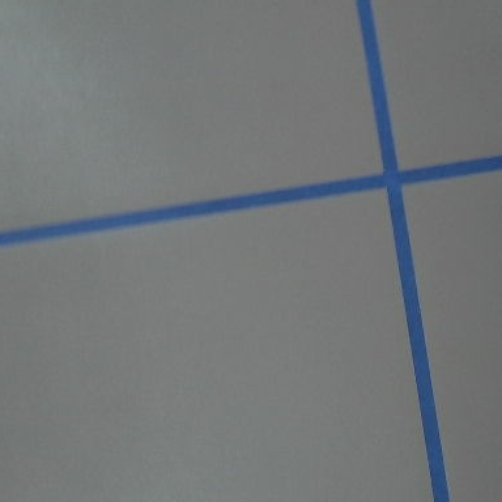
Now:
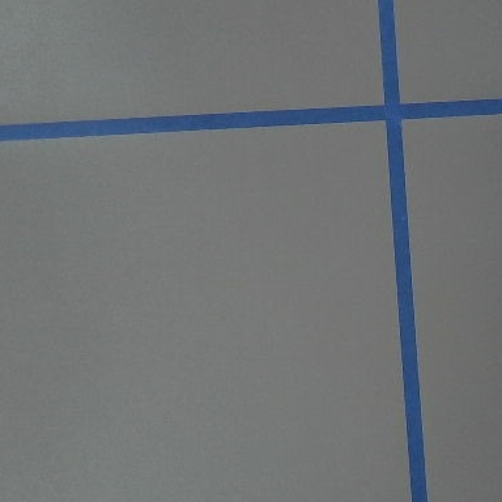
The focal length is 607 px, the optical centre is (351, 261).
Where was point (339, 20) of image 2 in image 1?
[333, 95]
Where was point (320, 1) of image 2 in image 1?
[314, 79]
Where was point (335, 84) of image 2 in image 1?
[334, 156]
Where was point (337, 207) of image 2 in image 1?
[346, 275]
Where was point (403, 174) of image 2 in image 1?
[408, 237]
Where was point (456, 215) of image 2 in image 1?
[465, 273]
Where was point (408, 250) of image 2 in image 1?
[419, 312]
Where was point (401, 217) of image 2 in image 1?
[410, 280]
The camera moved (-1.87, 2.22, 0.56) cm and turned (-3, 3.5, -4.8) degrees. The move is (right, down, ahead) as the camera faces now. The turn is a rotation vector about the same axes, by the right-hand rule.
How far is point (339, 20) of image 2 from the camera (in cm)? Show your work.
In image 1: (333, 95)
Lens distortion: small
Corrected for the turn = (333, 95) rotated by (3, -3.5, 4.8) degrees = (311, 57)
Parallax in y = 57 - 20 = 37 px
Pixels from centre = 57 - 261 = -204 px
Depth = (focal length * move down - pixels from centre * move ahead) / parallax = (607 * 2.22 - (-204) * 0.56) / 37 = (1347.54 - (-114.24)) / 37 = 1461.78 / 37 = 39.5 cm
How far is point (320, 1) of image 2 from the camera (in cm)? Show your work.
In image 1: (314, 79)
Lens distortion: small
Corrected for the turn = (314, 79) rotated by (3, -3.5, 4.8) degrees = (293, 39)
Parallax in y = 39 - 1 = 38 px
Pixels from centre = 39 - 261 = -222 px
Depth = (focal length * move down - pixels from centre * move ahead) / parallax = (607 * 2.22 - (-222) * 0.56) / 38 = (1347.54 - (-124.32)) / 38 = 1471.86 / 38 = 38.7 cm
